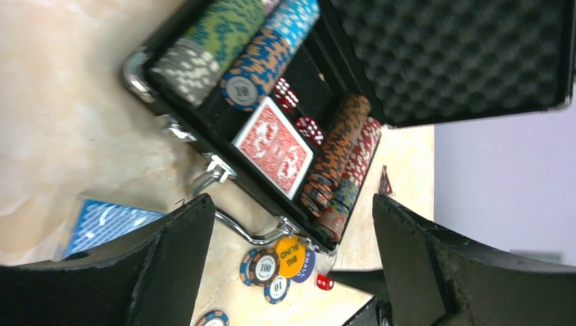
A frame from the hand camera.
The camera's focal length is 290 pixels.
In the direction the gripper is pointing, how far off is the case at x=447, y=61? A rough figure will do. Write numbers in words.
twenty-two centimetres
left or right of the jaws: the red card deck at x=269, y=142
left
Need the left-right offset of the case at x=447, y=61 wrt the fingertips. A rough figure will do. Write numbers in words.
right by eighteen centimetres
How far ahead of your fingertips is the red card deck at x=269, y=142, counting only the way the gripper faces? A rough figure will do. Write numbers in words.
eleven centimetres
